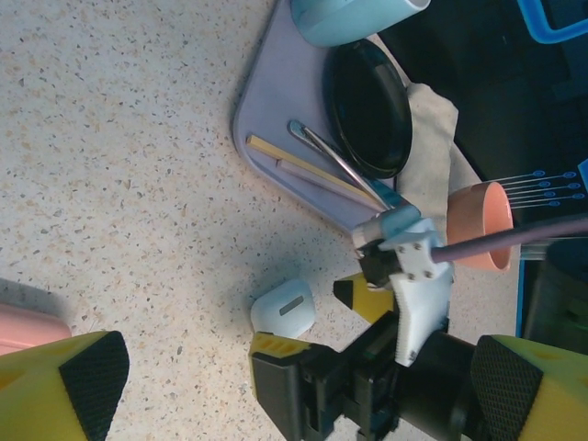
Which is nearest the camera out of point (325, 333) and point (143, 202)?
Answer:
Point (143, 202) is closer to the camera.
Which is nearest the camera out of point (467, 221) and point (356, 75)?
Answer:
Point (356, 75) is closer to the camera.
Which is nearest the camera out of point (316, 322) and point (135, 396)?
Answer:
Point (135, 396) is closer to the camera.
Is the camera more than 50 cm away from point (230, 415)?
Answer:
Nope
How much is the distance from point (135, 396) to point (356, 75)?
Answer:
That's roughly 33.7 cm.
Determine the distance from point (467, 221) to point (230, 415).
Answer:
34.8 cm or so.
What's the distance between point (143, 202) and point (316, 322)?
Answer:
It comes to 18.5 cm.
